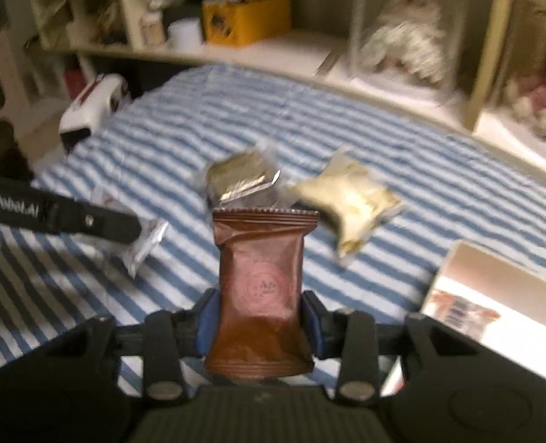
Need depth of the point at x=519, y=206 from the camera. Answer in mm. Answer in JSON.
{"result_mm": 300}
Kindly provide the distance between the point at x=185, y=247 and the point at x=519, y=206. Answer in mm. Answer in JSON.
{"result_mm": 373}
Which of the point at x=219, y=126 or the point at x=254, y=401 is the shorter distance from the camera? Answer in JSON.
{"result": "point at x=254, y=401"}
Range to the point at x=0, y=204 in mm? Answer in JSON.
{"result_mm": 146}
Which is closer to the camera if you compare the point at x=120, y=183 and the point at x=484, y=228? Answer in JSON.
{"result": "point at x=484, y=228"}
How far off is the point at x=185, y=247 from whoever took this picture in mm? Answer in JSON.
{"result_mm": 290}
